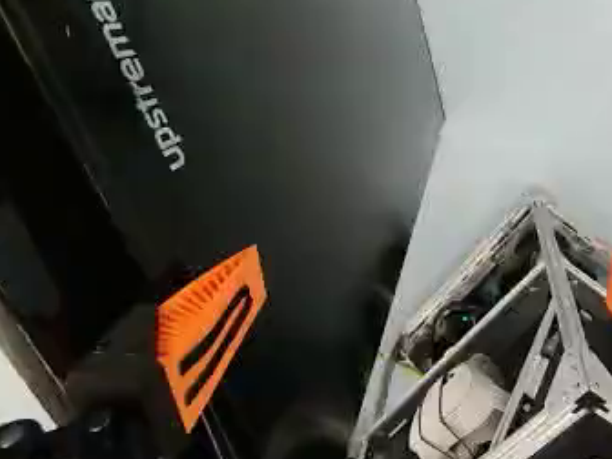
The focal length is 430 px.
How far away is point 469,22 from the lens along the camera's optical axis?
29.41 inches

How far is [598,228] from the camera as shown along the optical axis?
847mm

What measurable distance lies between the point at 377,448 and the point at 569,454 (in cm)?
44.3

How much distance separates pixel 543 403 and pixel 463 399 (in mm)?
149

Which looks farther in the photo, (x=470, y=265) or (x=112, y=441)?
(x=470, y=265)

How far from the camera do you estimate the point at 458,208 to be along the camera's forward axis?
0.940 meters

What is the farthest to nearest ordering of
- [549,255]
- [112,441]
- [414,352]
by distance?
[414,352] → [549,255] → [112,441]

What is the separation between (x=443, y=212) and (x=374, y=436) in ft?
1.522

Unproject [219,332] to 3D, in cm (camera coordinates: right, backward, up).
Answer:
(-2.7, -16.7, -3.3)

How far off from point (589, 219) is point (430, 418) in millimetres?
546

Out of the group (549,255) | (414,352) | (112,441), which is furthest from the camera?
(414,352)

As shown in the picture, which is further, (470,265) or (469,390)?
(470,265)

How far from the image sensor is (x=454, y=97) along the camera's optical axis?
826 millimetres

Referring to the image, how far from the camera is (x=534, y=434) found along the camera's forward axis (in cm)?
44.9

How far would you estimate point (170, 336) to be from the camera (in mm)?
145

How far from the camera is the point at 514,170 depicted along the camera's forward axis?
33.55 inches

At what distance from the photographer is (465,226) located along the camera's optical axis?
95.6cm

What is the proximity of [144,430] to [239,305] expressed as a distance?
0.054 m

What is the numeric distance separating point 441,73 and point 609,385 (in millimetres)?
630

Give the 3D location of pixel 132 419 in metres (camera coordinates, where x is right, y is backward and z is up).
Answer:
(-0.041, -0.132, -0.046)

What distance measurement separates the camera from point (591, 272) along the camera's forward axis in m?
0.794

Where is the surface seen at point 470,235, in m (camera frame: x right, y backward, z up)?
(0.372, -0.962, -0.020)
